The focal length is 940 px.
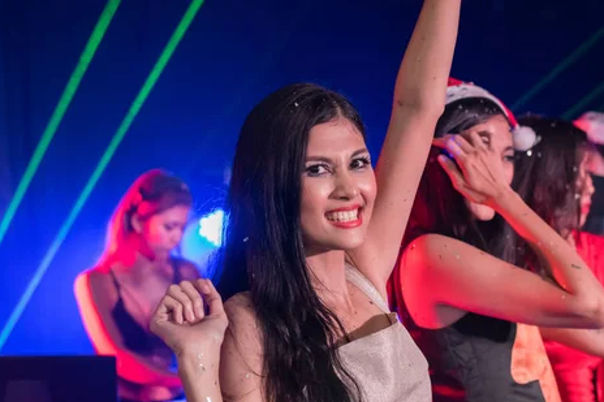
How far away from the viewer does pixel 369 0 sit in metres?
3.58

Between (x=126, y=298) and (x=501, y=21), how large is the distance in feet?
6.22

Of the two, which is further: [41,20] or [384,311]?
[41,20]

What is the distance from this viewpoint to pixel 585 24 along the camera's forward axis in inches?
161

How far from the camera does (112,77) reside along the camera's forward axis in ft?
10.6

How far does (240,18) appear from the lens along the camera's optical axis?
339cm

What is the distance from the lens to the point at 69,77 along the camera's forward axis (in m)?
3.16

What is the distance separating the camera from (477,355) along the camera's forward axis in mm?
2084

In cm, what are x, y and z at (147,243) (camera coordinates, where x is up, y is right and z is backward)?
(-16, -57, -348)

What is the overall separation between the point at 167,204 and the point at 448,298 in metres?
1.58

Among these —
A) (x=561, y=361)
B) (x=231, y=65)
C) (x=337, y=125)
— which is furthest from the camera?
(x=231, y=65)

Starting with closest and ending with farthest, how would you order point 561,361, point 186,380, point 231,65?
point 186,380 → point 561,361 → point 231,65

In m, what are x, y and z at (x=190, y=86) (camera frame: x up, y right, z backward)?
(0.41, -0.40, -3.37)

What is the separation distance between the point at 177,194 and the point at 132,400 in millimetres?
749

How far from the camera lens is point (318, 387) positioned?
1.39m

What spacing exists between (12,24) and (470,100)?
1595mm

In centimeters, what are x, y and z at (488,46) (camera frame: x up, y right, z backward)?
(64, 78, -386)

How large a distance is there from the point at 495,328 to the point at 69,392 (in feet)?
3.62

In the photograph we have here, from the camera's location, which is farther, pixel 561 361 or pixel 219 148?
pixel 219 148

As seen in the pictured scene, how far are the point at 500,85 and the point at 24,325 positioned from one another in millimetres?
2111

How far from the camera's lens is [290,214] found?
1.45 meters

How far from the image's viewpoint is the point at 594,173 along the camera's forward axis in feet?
12.1

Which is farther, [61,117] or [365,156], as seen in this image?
[61,117]
